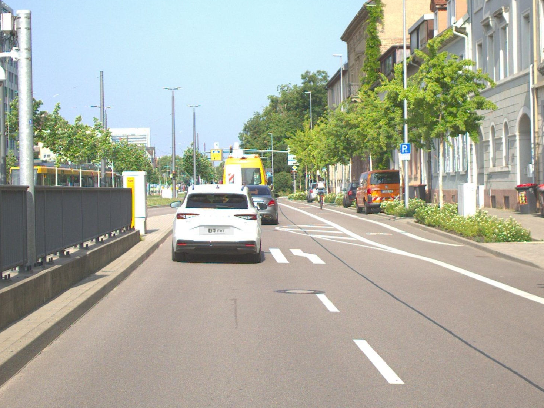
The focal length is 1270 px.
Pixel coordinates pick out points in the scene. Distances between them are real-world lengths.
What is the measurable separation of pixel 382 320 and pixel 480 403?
601cm

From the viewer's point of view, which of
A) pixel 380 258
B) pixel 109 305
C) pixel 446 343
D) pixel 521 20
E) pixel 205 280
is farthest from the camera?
pixel 521 20

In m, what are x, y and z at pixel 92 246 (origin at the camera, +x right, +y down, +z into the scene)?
(-2.90, 0.68, 20.47)

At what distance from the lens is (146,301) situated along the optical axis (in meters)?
17.3

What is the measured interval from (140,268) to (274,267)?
3.45m

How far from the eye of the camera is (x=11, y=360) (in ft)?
33.2

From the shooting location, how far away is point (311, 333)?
13719 mm

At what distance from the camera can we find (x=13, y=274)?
44.3 feet

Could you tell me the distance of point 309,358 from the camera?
11684 mm

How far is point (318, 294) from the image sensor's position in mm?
19017

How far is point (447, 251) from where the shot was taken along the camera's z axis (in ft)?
103

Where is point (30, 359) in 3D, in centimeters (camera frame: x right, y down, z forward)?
(-202, 130, 1060)

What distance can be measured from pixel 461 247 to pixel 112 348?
70.1 feet

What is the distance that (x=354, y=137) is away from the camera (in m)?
77.2

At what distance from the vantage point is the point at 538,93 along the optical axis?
4717cm

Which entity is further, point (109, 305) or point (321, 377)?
point (109, 305)

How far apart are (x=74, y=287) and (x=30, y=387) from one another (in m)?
7.04

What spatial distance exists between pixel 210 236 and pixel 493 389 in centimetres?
1503

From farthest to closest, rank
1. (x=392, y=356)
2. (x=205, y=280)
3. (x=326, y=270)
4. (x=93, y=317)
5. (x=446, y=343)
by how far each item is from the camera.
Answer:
1. (x=326, y=270)
2. (x=205, y=280)
3. (x=93, y=317)
4. (x=446, y=343)
5. (x=392, y=356)

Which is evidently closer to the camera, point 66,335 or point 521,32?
point 66,335

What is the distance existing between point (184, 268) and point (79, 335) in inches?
431

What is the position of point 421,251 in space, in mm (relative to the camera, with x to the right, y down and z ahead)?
(3684, 1153, 31241)

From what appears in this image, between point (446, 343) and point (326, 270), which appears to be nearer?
point (446, 343)
